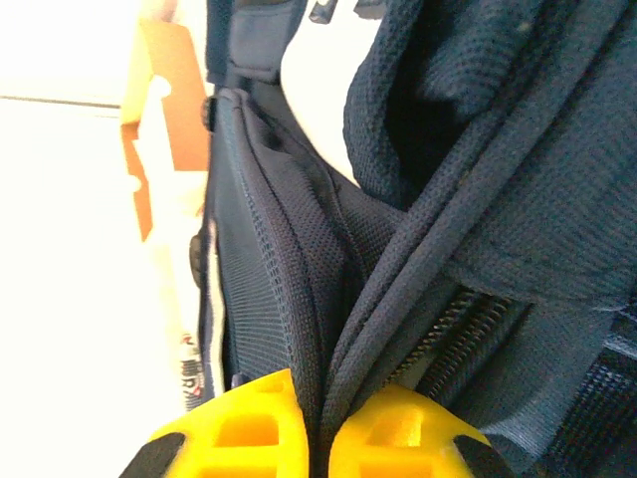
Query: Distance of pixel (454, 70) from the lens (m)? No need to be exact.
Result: It's roughly 0.06m from the lens.
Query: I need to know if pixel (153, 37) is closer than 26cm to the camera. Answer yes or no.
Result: No.
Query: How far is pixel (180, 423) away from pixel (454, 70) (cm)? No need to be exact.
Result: 7cm
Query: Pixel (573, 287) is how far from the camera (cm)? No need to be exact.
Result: It's about 7cm away.
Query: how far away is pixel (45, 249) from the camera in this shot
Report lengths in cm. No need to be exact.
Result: 62cm, roughly.
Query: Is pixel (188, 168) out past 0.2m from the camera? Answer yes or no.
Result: Yes.
